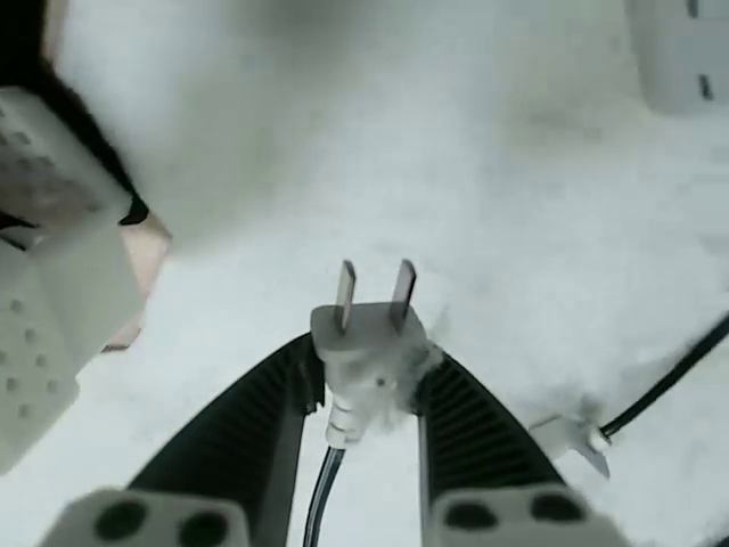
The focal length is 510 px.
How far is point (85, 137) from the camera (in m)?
0.19
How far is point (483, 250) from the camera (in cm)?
19.9
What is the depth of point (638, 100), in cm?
16.9
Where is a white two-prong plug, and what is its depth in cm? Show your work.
Position in the image: (376, 350)
Opposite edges: (321, 358), (431, 342)
Span in pixels = √((431 − 321)² + (358 − 342)²) = 111 px
Actual span ≈ 2.7 cm
Distance from the camera = focal length × actual span / span in pixels = 510 × 2.7 / 111 = 12.4 cm
